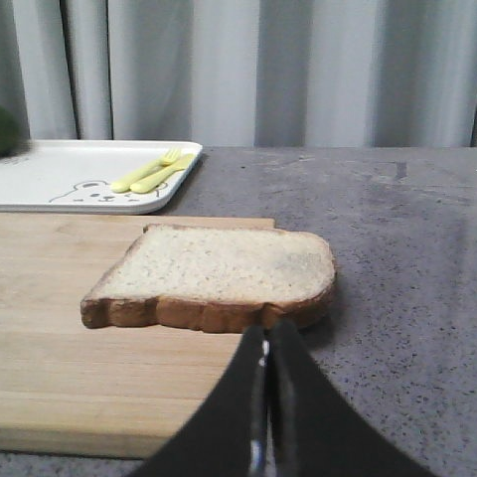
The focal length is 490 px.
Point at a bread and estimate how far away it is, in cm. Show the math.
Pixel: (213, 280)
Edges: (103, 275), (333, 284)
Size in pixels = √((333 − 103)² + (284 − 275)²) = 230 px
Physical size ≈ 13.7 cm
Depth = focal length × physical size / size in pixels = 490 × 13.7 / 230 = 29.2 cm
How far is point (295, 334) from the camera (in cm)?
10.6
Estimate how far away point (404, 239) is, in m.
0.42
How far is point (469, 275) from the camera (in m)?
0.36
